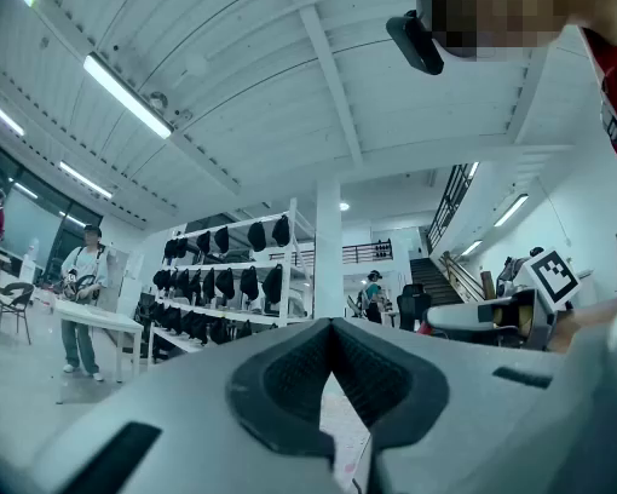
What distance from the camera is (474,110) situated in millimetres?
1197

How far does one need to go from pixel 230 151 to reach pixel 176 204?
2.21 metres

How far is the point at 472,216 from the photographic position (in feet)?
10.55

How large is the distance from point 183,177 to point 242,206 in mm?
1130

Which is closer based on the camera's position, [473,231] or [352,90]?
[352,90]

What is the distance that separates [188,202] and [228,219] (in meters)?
1.46

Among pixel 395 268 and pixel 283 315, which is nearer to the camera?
pixel 283 315

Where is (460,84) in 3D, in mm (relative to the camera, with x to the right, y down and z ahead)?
(1438, -1547, 1000)

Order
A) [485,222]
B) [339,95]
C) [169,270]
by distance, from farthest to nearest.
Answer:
[485,222] → [169,270] → [339,95]

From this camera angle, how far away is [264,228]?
1741 millimetres

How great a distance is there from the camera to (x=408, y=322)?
2333mm

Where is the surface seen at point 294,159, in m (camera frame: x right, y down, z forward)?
(-0.200, -1.167, 2.273)

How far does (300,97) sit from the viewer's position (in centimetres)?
146.0

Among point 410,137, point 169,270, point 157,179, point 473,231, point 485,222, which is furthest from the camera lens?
point 473,231

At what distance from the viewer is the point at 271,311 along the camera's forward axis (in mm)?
1519

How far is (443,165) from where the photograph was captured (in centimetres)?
169.1

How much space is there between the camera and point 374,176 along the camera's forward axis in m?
2.06

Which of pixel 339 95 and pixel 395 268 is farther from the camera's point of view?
pixel 395 268

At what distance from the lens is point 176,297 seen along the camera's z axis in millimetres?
1941

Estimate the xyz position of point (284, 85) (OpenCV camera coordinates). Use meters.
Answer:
(-0.255, -1.508, 1.346)

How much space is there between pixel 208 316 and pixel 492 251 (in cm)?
634.6

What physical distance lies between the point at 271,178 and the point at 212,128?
1.09 metres

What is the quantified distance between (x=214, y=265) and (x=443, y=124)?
288.8cm
